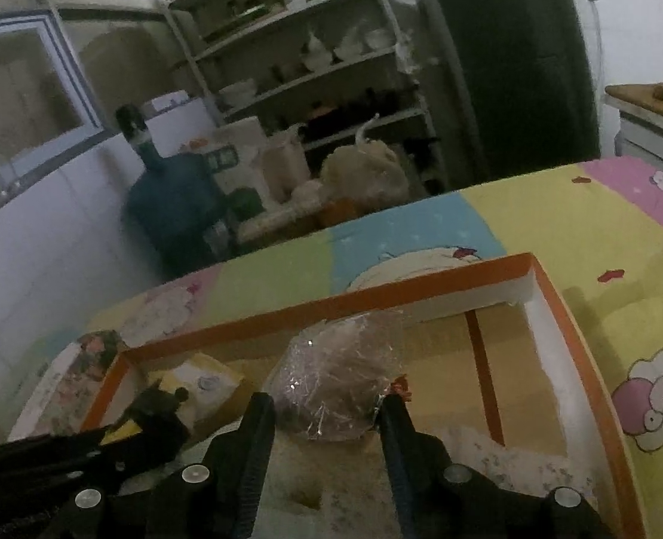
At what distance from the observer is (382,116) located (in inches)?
67.50

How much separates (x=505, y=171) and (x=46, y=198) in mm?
1807

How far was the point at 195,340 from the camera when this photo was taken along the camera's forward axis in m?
0.23

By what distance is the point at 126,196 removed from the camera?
94.5 cm

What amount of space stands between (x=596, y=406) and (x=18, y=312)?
0.82 metres

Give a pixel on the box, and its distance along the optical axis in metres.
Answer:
(337, 306), 0.200 metres

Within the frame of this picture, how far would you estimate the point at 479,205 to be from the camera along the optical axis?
0.967ft

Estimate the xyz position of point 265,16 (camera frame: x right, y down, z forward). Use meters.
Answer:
(-0.309, -1.229, 1.450)

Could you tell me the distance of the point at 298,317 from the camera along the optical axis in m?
0.21

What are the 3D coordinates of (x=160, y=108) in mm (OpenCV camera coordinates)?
(-668, -655, 1254)

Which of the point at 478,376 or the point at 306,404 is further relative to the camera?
the point at 478,376

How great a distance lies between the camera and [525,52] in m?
1.28

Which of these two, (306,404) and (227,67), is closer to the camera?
(306,404)

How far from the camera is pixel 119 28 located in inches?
47.44

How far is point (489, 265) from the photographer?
6.91 inches

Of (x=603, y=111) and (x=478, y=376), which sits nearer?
(x=478, y=376)

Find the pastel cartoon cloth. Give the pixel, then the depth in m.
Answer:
(635,258), 0.174 m

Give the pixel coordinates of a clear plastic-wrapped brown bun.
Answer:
(337,371)

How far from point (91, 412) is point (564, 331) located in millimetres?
289

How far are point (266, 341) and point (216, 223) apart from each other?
31.91 inches
